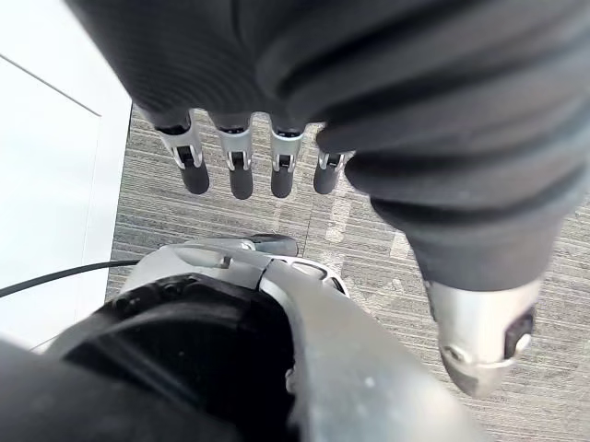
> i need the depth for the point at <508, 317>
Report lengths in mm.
78 millimetres
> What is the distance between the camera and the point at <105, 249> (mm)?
644 millimetres
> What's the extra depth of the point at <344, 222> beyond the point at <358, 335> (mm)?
605 millimetres
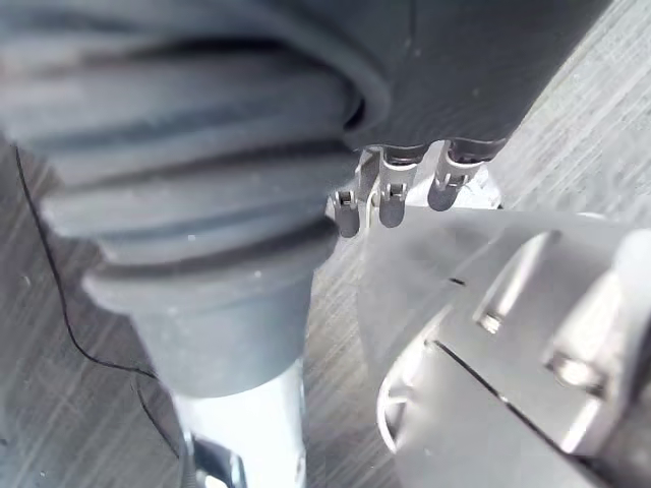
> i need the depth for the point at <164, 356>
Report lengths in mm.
62 millimetres
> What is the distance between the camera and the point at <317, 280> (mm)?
634 millimetres
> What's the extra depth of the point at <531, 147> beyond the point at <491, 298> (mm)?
391 millimetres
